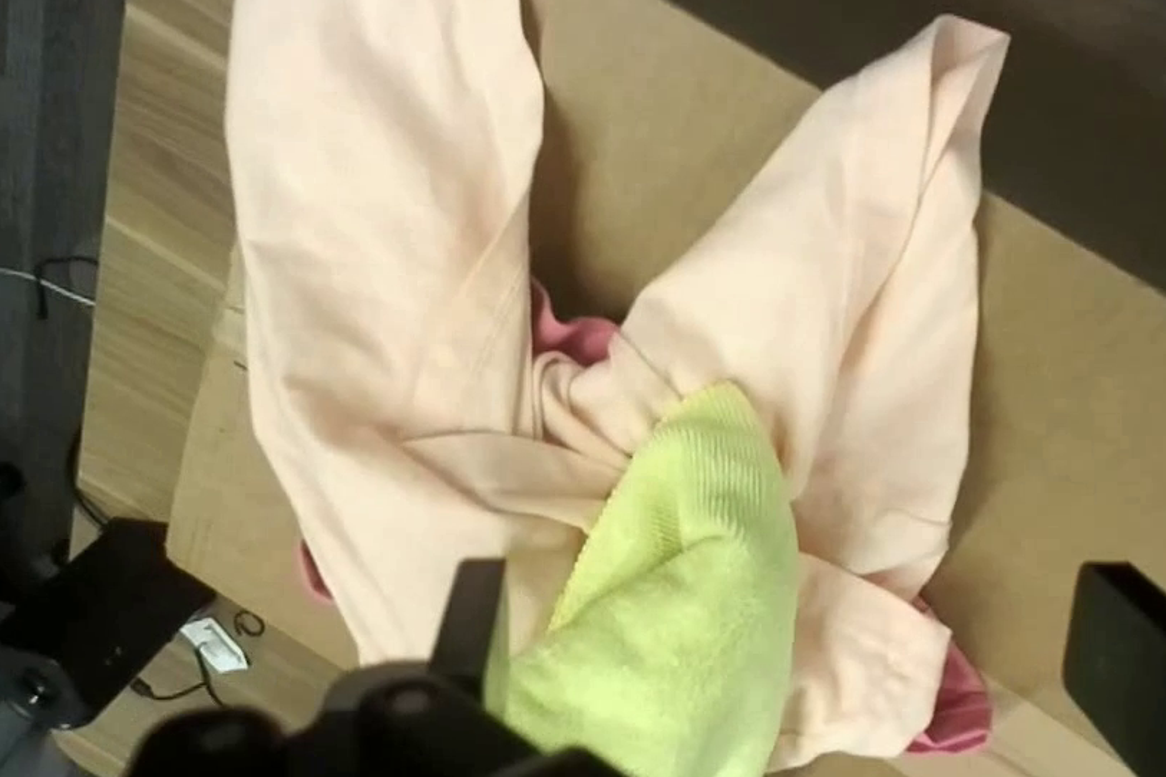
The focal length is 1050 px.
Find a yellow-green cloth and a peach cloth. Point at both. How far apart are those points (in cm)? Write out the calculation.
Yellow-green cloth: pixel (650, 678), depth ≈ 29.4 cm
Peach cloth: pixel (446, 437), depth ≈ 32.6 cm
Difference across the image ≈ 9.1 cm
Depth difference = 32.6 − 29.4 = 3.2 cm
Total distance = √(difference across the image² + depth difference²) = √(9.1² + 3.2²) = 9.6 cm
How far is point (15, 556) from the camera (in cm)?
242.0
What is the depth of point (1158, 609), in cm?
14.0
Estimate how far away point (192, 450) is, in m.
0.464
